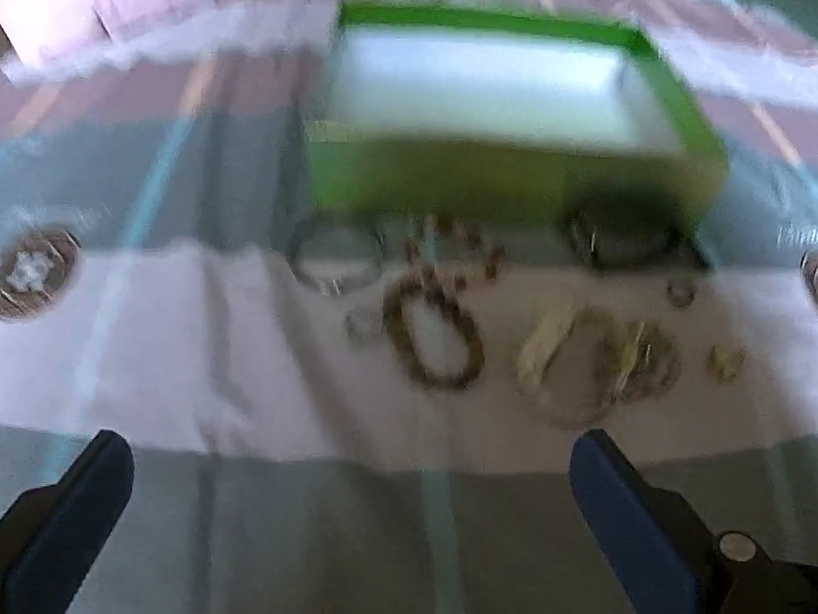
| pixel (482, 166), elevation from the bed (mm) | 48 |
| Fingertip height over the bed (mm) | 127 |
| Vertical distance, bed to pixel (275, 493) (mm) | 0 |
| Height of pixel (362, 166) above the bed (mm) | 44 |
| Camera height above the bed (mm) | 251 |
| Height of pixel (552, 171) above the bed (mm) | 48 |
